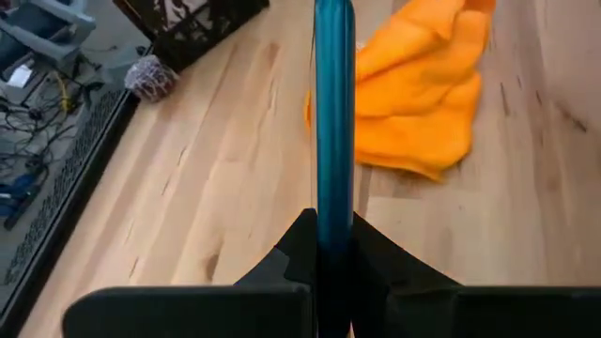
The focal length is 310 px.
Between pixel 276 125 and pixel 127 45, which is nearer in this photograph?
pixel 276 125

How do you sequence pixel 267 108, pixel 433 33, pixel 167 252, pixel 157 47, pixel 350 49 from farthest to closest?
pixel 157 47, pixel 267 108, pixel 167 252, pixel 433 33, pixel 350 49

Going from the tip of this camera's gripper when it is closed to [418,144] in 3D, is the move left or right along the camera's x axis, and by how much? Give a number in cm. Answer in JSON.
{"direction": "right", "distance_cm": 8.2}

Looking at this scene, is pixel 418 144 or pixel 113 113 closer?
pixel 418 144

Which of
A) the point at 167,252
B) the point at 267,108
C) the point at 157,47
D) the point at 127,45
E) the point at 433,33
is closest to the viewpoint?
the point at 433,33

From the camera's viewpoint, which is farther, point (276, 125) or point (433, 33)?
point (276, 125)

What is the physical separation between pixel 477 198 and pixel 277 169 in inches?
6.91

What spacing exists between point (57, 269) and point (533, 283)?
469mm

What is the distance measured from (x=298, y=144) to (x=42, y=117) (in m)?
2.665

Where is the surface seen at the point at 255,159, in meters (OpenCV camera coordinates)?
(-0.050, -0.014, 0.320)

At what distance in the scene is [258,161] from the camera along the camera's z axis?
1.042ft

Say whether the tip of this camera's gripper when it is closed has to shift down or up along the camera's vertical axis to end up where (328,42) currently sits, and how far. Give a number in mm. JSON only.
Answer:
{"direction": "up", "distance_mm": 48}

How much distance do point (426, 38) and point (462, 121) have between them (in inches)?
2.90

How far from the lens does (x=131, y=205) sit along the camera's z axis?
0.358 m

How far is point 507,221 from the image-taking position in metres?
0.211

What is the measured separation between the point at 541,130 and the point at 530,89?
41 millimetres

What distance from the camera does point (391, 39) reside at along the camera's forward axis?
0.262 metres

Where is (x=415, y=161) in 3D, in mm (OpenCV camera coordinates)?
(89, -9, 240)

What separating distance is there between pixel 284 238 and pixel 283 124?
10.11 inches

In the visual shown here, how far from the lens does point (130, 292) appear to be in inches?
1.34

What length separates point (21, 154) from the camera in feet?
6.703

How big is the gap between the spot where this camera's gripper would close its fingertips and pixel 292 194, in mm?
176

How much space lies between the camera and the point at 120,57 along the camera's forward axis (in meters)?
1.853

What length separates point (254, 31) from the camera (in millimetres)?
427

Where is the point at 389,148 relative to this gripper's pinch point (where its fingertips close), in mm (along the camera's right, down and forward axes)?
(61, -38, 141)

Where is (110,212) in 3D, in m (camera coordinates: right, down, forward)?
(-0.234, 0.049, 0.367)

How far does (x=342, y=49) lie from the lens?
2.68 inches
